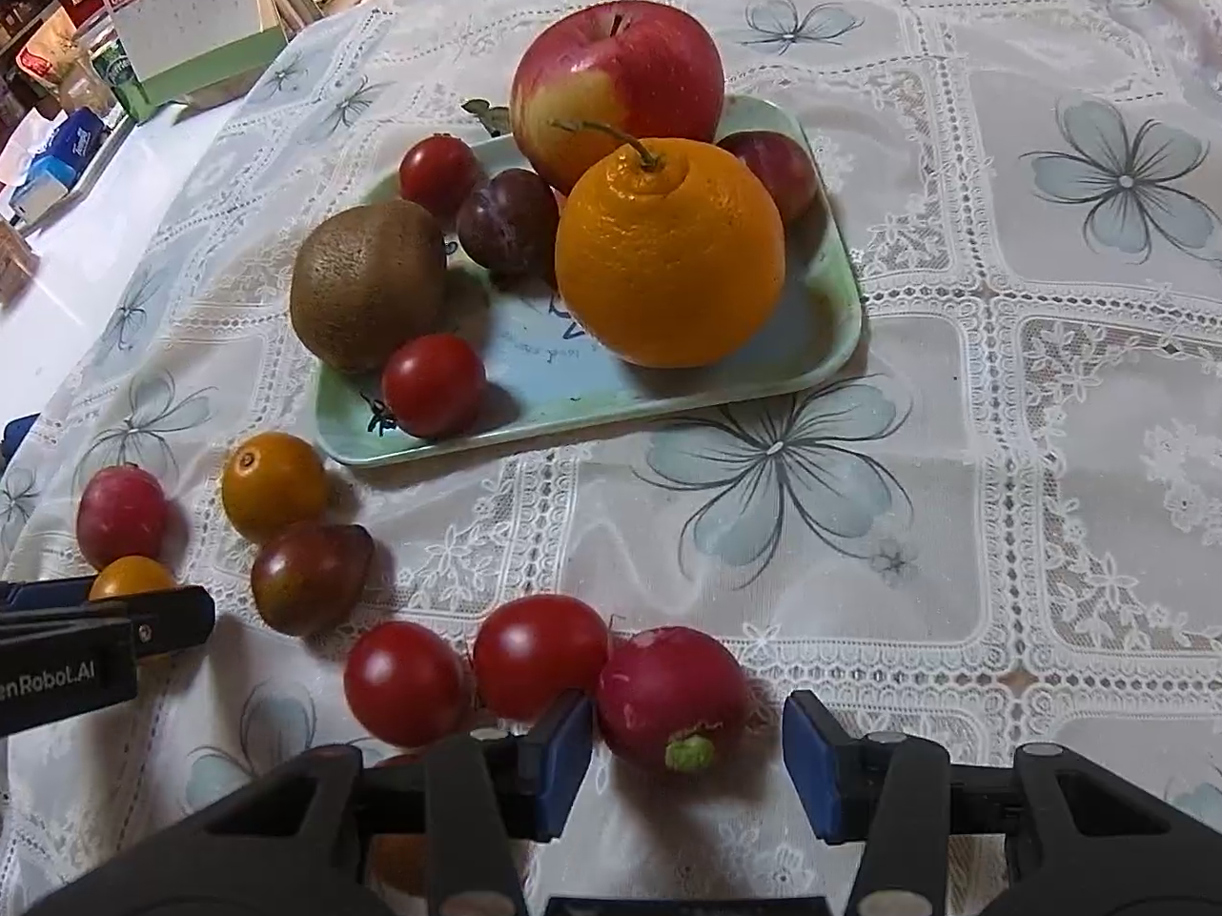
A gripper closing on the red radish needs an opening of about 33 millimetres.
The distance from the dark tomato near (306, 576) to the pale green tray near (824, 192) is 219 millimetres.
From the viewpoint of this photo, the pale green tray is 236 millimetres away.
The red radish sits 153 millimetres from the camera.
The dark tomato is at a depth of 190 millimetres.
